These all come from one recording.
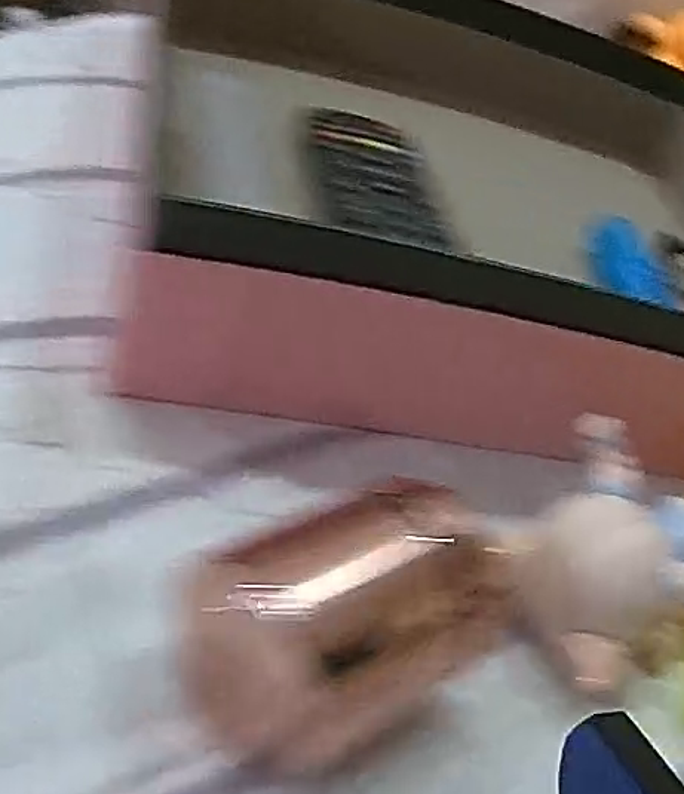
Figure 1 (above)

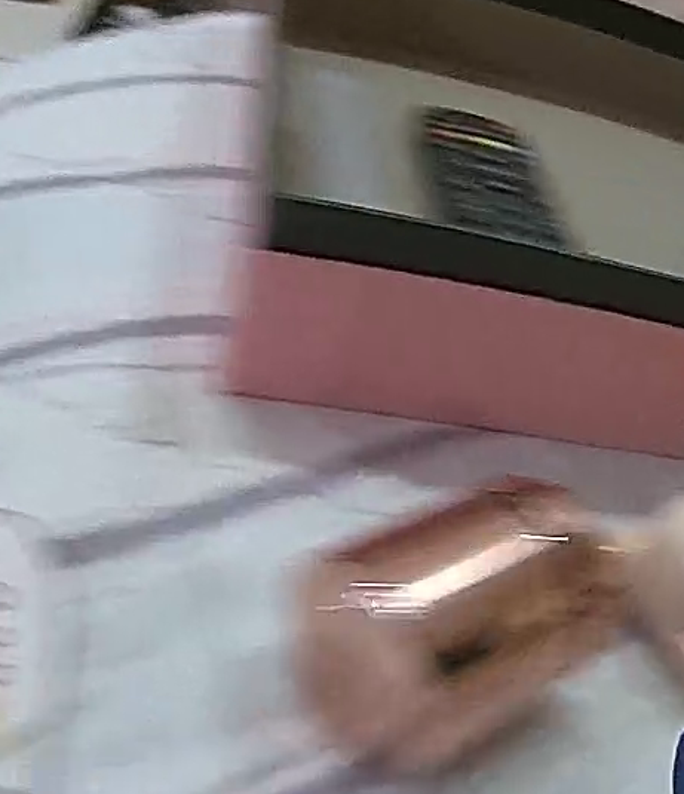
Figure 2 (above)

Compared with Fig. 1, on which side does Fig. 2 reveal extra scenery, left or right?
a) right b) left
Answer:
b) left
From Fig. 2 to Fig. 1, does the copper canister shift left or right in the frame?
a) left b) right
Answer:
a) left
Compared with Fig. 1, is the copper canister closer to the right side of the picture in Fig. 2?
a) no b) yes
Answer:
b) yes
